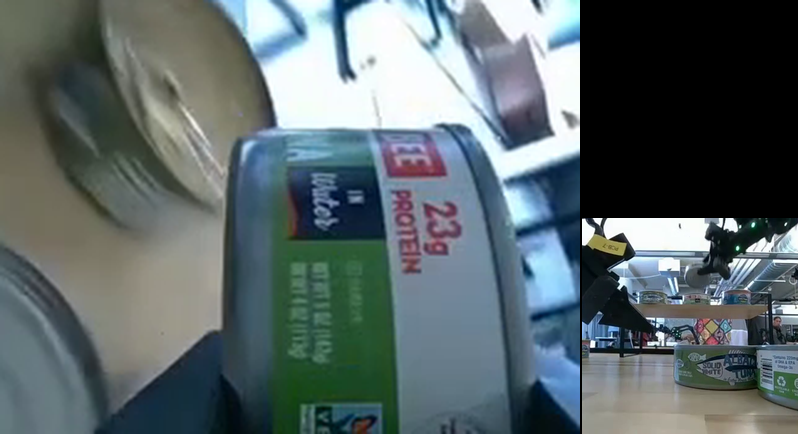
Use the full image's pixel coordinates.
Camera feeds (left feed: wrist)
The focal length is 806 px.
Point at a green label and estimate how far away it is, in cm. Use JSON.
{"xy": [375, 400], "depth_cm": 7.9}
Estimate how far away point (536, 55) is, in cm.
398.1
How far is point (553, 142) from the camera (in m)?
3.79
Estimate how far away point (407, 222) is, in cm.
8.8
